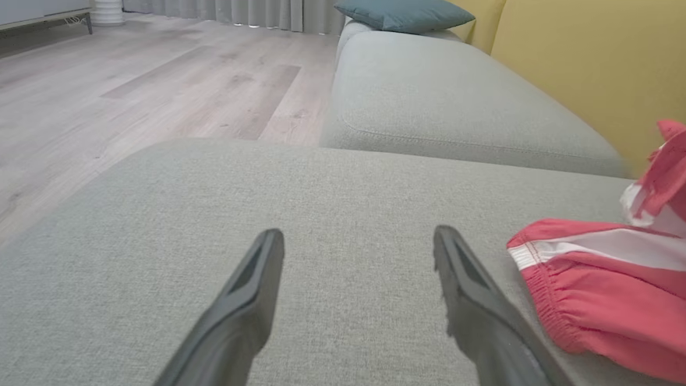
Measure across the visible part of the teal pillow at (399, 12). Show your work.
Real size ≈ 57.8 cm
Edge pixels: (341, 12), (468, 12)
Apparent size = 468 − 341 = 127 px
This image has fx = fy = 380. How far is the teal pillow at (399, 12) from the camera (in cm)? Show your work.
Distance = focal length × real size ÷ apparent size = 380 × 57.8 ÷ 127 = 172.9 cm
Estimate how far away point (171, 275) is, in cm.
26.6
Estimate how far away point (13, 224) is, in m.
0.836
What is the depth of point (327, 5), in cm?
344.0
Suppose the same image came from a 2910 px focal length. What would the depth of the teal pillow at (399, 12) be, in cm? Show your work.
Distance = focal length × real size ÷ apparent size = 2910 × 57.8 ÷ 127 = 1324.4 cm
